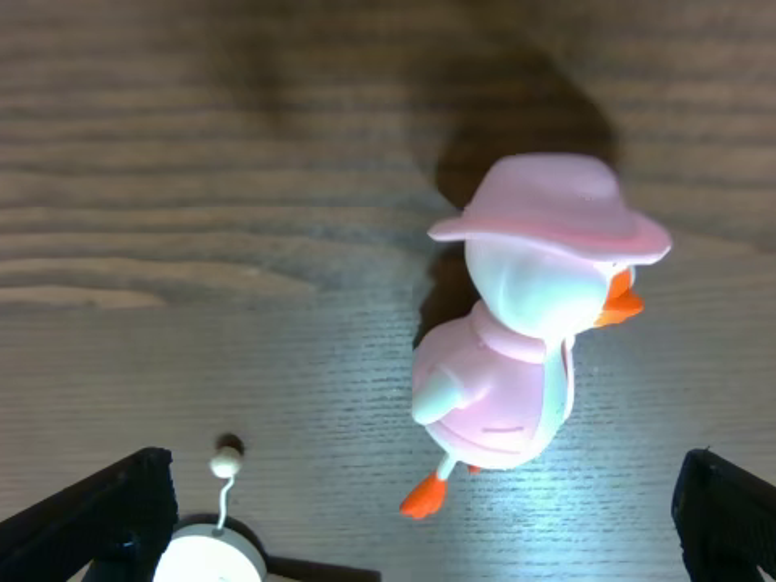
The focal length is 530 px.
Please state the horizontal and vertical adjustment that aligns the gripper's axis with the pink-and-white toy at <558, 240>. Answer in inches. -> It's 1.4 in right and 1.1 in up.
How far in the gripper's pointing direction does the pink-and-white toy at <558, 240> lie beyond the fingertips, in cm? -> That'd be 5.1 cm.
